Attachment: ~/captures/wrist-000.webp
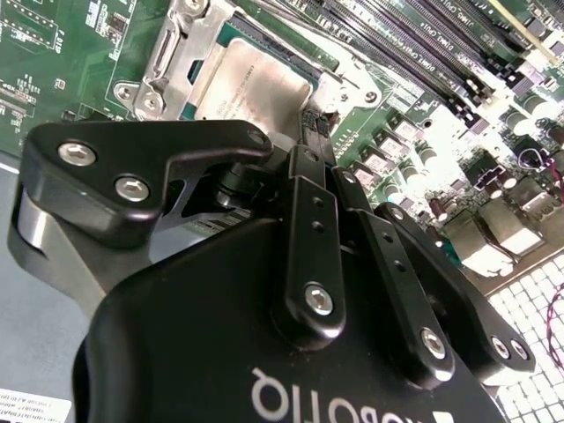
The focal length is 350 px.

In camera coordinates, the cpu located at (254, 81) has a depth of 0.145 m.
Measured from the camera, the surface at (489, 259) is 0.186 m away.
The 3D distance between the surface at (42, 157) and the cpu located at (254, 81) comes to 0.095 m.
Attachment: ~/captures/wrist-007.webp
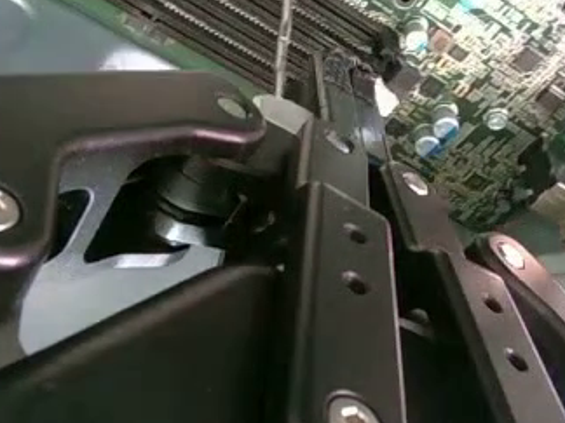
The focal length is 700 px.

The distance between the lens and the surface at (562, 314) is 0.120 m.
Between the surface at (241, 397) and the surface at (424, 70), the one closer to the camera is the surface at (241, 397).
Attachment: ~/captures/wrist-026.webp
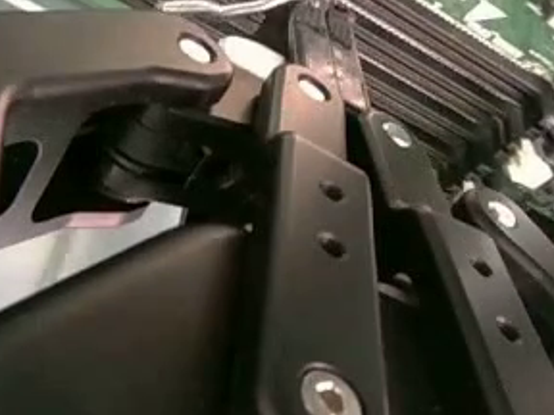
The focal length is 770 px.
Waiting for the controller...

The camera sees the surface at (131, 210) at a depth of 0.115 m.
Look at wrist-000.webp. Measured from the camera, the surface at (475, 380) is 0.083 m away.
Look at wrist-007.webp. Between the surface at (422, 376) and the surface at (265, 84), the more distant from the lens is the surface at (265, 84).
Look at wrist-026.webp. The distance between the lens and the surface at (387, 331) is 0.097 m.
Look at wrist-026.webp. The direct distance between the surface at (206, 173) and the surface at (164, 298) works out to 0.044 m.
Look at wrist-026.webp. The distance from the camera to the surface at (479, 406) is 0.085 m.
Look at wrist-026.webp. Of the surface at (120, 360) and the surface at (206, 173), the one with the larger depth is the surface at (206, 173).
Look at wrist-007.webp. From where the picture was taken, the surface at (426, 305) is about 0.108 m away.
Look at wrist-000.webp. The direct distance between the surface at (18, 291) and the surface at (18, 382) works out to 0.036 m.
